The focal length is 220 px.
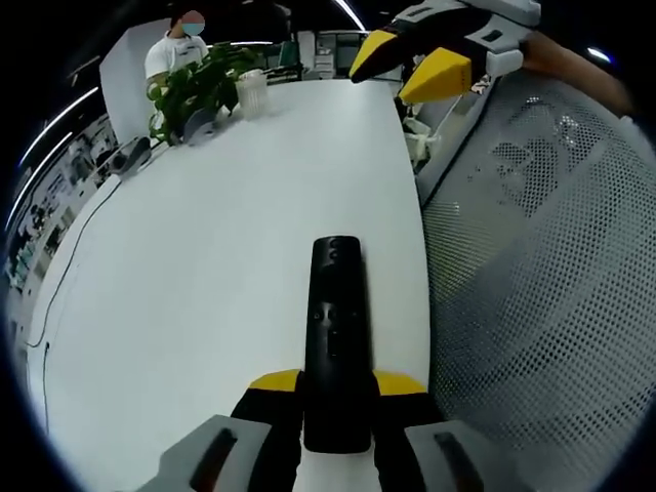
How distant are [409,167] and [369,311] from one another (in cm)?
21.7

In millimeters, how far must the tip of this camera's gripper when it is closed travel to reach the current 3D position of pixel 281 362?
39

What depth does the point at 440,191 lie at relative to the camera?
0.212 metres

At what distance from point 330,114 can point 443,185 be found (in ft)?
1.238

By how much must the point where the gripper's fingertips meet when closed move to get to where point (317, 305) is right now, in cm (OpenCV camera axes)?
(-1.2, -2.5, 0.9)

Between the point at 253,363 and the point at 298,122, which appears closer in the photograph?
the point at 253,363

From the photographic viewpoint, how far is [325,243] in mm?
157

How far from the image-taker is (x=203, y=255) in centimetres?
18.3

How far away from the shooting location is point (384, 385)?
3.38 inches

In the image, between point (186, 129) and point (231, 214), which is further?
point (186, 129)

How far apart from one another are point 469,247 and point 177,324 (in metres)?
0.254

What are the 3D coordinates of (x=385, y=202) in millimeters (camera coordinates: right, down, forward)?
(49, -66, 220)

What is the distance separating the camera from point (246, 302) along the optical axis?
0.155 meters

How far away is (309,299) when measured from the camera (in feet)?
0.472

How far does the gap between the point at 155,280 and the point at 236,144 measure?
31.5 centimetres

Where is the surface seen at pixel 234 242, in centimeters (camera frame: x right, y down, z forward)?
(-10.2, -2.2, 19.1)

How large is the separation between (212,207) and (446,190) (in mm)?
271

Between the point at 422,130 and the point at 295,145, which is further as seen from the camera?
the point at 422,130

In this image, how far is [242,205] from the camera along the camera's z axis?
22.5 cm

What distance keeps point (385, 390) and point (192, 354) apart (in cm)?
14.1

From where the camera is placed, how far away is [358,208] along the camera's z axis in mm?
214

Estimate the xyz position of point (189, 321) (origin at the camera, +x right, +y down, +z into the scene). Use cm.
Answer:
(-12.5, 4.7, 14.3)

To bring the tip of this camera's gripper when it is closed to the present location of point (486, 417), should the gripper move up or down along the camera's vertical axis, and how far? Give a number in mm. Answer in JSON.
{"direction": "down", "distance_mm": 48}

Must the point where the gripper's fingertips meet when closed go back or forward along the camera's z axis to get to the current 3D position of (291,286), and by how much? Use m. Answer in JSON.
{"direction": "forward", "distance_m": 0.039}

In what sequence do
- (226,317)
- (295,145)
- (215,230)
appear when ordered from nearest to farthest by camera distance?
(226,317), (215,230), (295,145)

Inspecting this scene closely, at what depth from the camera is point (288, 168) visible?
26.8cm

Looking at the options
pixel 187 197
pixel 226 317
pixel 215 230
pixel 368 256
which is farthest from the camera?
pixel 187 197
